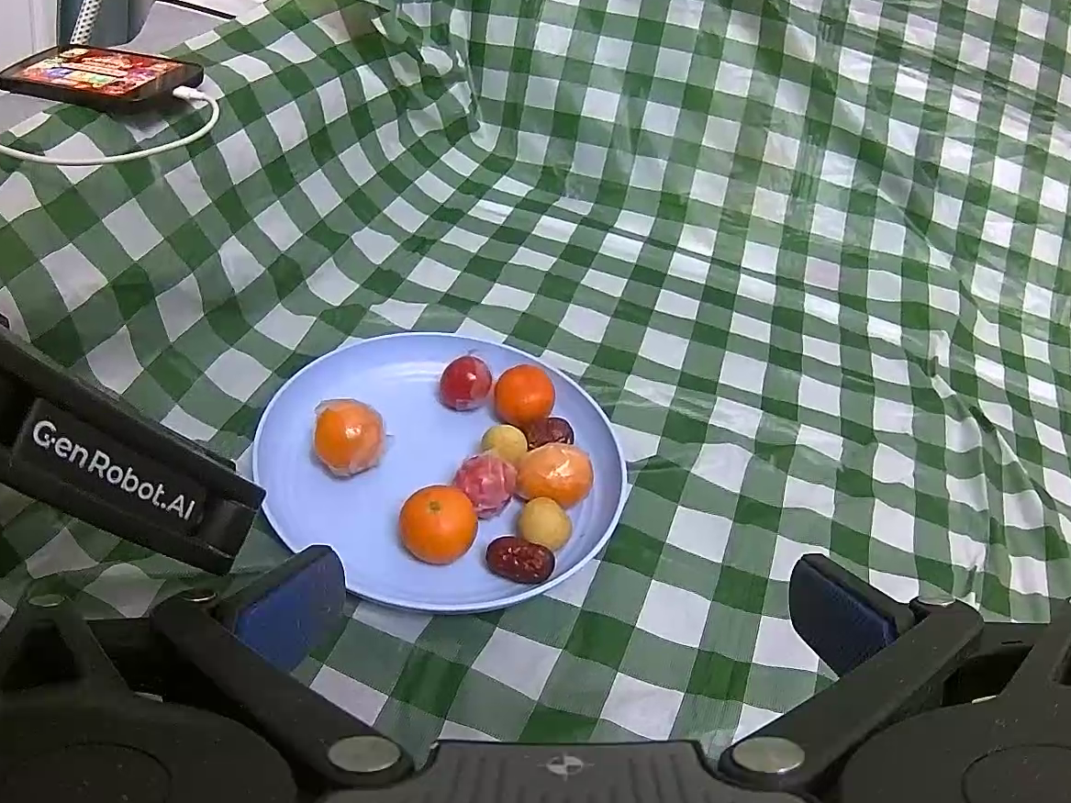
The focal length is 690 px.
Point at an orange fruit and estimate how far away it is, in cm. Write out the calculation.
Location: (438, 518)
Edges: (398, 524), (476, 524)
Size in pixels = 476 - 398 = 78 px
Actual size: about 3.8 cm
Depth = focal length * actual size / size in pixels = 690 * 3.8 / 78 = 33.6 cm
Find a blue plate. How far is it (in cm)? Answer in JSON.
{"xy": [392, 373], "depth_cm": 41.2}
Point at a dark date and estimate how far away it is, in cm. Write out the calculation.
Location: (519, 560)
Edges: (486, 551), (552, 570)
Size in pixels = sqrt((552 - 486)^2 + (570 - 551)^2) = 69 px
Actual size: about 3.3 cm
Depth = focal length * actual size / size in pixels = 690 * 3.3 / 69 = 33.0 cm
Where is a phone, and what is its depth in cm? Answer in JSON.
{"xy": [106, 80], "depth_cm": 33.5}
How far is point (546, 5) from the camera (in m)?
0.61
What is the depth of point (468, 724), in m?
0.27
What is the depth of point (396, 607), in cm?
29.3
